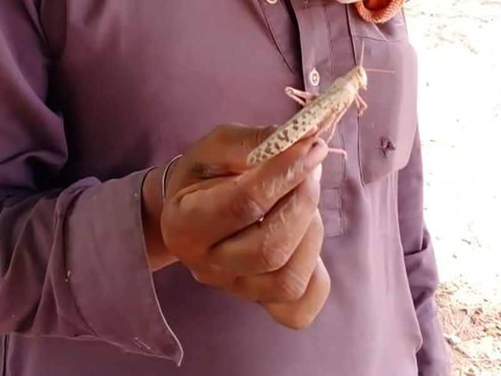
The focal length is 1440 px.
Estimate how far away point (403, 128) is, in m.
1.03
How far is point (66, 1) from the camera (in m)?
0.86
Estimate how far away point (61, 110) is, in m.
0.91
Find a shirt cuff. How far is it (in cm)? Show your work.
Pixel: (116, 271)
Endpoints: (93, 186), (138, 351)
Apparent size = sqrt((138 - 93)^2 + (351 - 186)^2) = 171 px
Physical size: about 10.0 cm
Depth = focal length * physical size / apparent size = 1440 * 10.0 / 171 = 84.2 cm
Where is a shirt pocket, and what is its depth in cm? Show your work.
Pixel: (386, 95)
Endpoints: (383, 24), (387, 174)
Apparent size = sqrt((387 - 383)^2 + (174 - 24)^2) = 150 px
Physical size: about 10.4 cm
Depth = focal length * physical size / apparent size = 1440 * 10.4 / 150 = 99.8 cm
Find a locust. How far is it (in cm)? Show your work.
Pixel: (315, 114)
Endpoints: (248, 164), (374, 70)
Apparent size = sqrt((374 - 248)^2 + (164 - 70)^2) = 157 px
Physical size: about 9.1 cm
Depth = focal length * physical size / apparent size = 1440 * 9.1 / 157 = 83.5 cm
